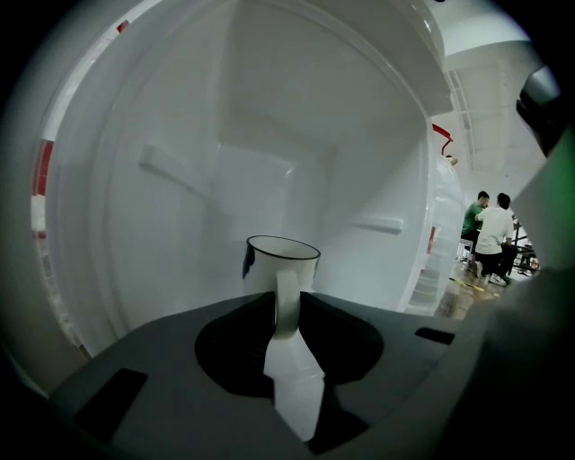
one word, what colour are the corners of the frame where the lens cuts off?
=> Black
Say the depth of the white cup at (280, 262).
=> 11 centimeters
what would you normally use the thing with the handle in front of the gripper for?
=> It's normally used for drinking hot drinks like coffee or tea.
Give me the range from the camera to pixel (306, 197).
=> 22 centimeters
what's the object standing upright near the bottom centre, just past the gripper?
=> It's a white mug with a dark rim.
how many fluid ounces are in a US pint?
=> There are 16 US fluid ounces in a US pint.
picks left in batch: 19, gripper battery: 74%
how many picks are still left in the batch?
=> 19 picks
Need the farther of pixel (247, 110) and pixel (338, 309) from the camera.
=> pixel (247, 110)
